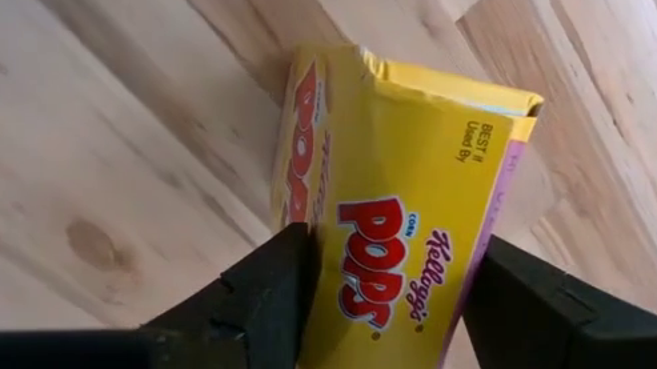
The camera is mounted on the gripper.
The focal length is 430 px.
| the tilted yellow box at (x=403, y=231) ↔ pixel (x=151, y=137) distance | 15.3 cm |
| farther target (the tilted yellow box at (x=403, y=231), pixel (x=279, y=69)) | Pixel (x=279, y=69) |
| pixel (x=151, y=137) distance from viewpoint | 19.6 cm |
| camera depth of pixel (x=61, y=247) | 20.7 cm |
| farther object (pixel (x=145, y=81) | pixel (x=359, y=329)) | Pixel (x=145, y=81) |
